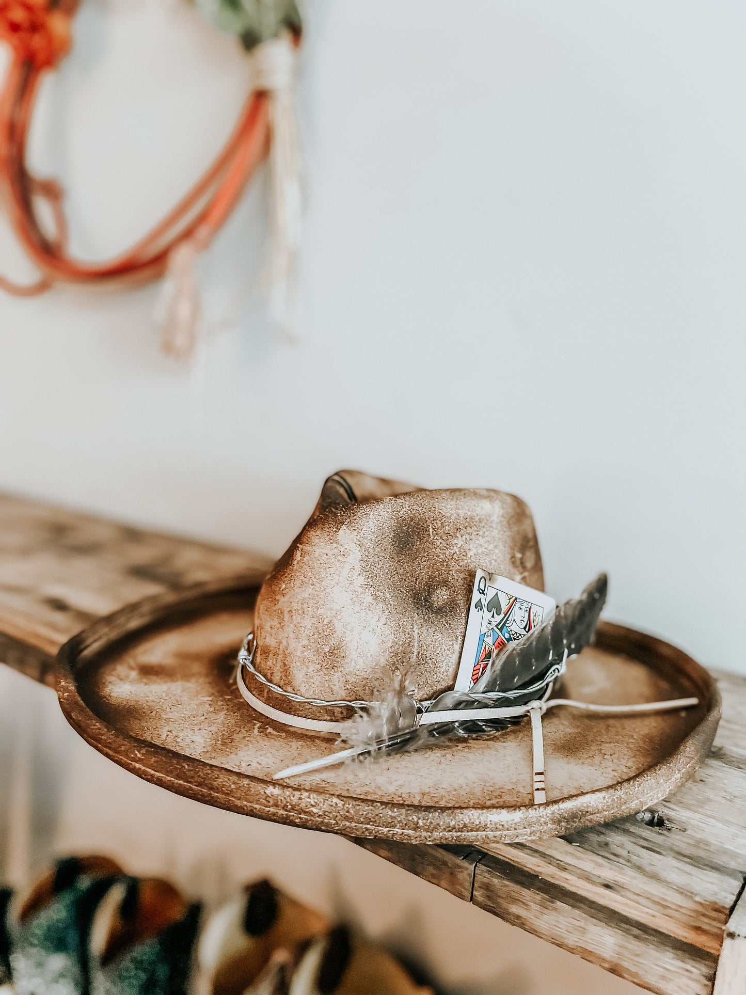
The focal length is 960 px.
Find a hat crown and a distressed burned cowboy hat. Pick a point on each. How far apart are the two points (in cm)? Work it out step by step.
Hat crown: pixel (384, 586), depth ≈ 56.8 cm
Distressed burned cowboy hat: pixel (416, 626), depth ≈ 56.9 cm
Gap in the image plane ≈ 3.0 cm
Depth gap = 56.9 - 56.8 = 0.1 cm
Distance = √(gap in the image plane² + depth gap²) = √(3.0² + 0.1²) = 3.0 cm
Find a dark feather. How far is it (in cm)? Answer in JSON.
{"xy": [522, 667], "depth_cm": 58.9}
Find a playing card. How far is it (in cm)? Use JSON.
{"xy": [497, 622], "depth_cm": 58.6}
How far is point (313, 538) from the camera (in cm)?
57.5
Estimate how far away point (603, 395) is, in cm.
75.8
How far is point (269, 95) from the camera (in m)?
0.857
